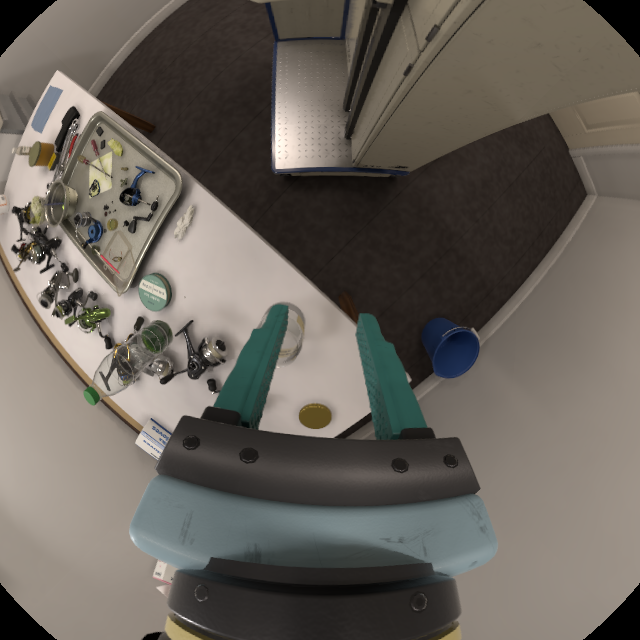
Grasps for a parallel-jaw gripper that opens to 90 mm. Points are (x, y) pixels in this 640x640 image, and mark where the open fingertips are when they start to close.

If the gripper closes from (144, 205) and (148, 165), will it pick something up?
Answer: Yes

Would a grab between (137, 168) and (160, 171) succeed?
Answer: Yes

